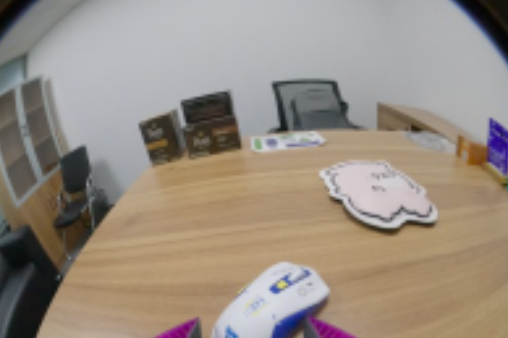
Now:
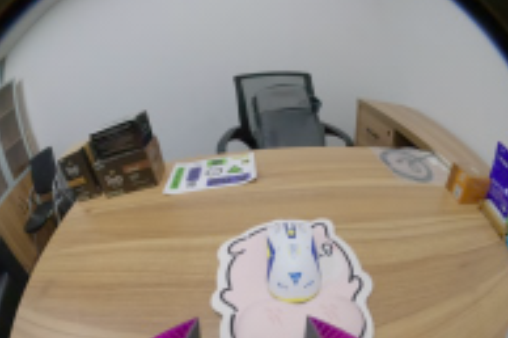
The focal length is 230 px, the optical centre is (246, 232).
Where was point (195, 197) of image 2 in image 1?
[279, 155]
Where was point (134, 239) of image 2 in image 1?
[239, 175]
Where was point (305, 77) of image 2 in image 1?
[332, 84]
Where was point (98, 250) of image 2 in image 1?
[200, 185]
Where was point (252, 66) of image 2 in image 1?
[283, 76]
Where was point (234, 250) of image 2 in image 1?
[331, 173]
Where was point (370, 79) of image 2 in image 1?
[385, 87]
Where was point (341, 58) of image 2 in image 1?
[360, 68]
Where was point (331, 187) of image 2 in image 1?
[379, 149]
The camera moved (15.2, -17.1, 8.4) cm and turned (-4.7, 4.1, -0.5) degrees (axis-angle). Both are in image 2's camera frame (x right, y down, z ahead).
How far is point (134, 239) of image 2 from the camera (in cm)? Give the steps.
Same point in image 1: (239, 175)
Lens distortion: too large to triangulate
Depth by eye ~ 37.5 cm
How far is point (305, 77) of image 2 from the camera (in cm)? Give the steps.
Same point in image 1: (332, 84)
Lens distortion: too large to triangulate
Depth by eye ~ 104.7 cm
